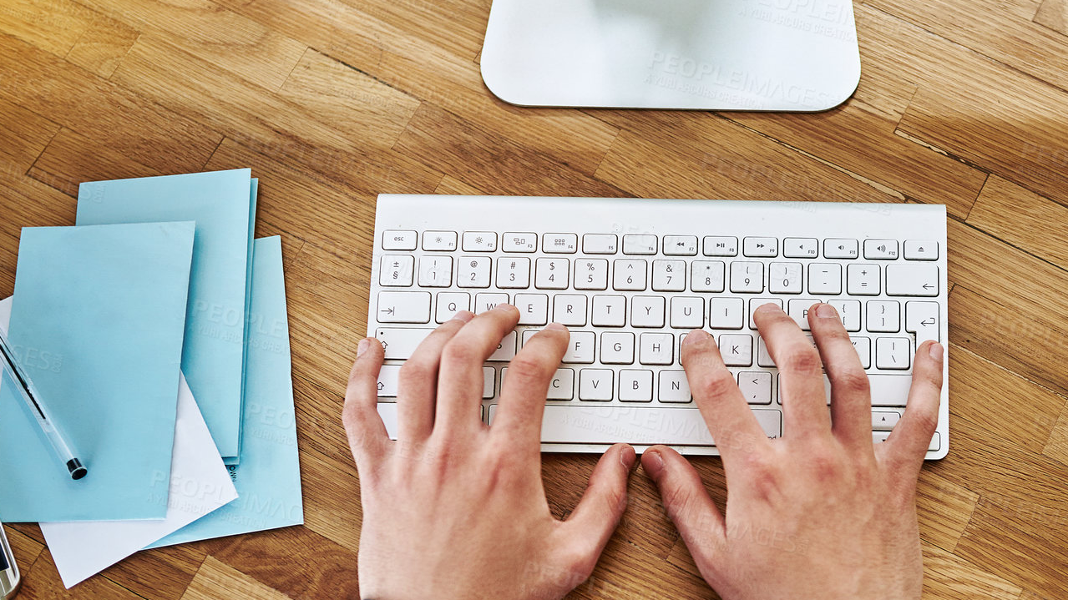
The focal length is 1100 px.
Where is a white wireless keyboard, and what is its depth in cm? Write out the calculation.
Pixel: (658, 298)
Opposite edges: (373, 289), (943, 302)
Size in pixels = sqrt((943 - 373)**2 + (302 - 289)**2) = 570 px
Real size ~ 28.3 cm
Distance from the camera = focal length * real size / size in pixels = 1100 * 28.3 / 570 = 54.6 cm
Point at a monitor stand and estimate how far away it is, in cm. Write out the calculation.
Pixel: (671, 29)
Opposite edges: (487, 26), (853, 32)
Size in pixels = sqrt((853 - 487)**2 + (32 - 26)**2) = 366 px
Real size ~ 19.6 cm
Distance from the camera = focal length * real size / size in pixels = 1100 * 19.6 / 366 = 58.9 cm
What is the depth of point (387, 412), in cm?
53.0
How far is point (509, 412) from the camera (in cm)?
51.6
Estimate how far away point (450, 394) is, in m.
0.515
